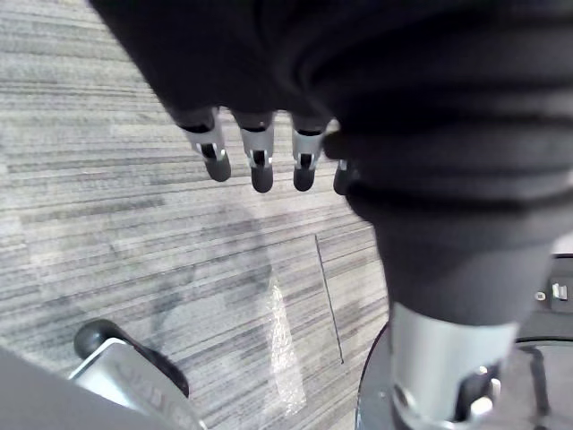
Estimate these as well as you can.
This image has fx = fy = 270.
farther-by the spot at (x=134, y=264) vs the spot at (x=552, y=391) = 21.4 centimeters
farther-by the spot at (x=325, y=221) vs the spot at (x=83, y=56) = 22.2 centimeters
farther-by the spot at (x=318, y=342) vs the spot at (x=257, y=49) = 52.7 centimeters
